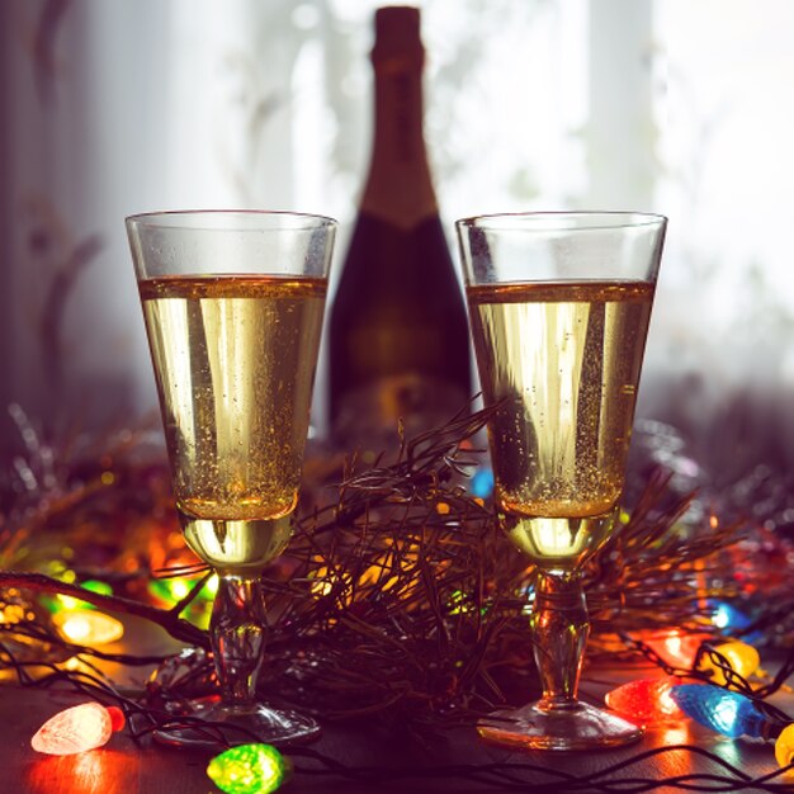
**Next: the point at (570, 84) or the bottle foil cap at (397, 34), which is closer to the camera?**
the bottle foil cap at (397, 34)

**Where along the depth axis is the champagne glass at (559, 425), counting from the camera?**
64.9 centimeters

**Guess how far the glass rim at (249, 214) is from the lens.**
65.4 centimeters

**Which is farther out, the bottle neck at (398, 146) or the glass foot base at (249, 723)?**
the bottle neck

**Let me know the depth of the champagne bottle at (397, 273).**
125.4 centimeters

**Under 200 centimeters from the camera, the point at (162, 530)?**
yep

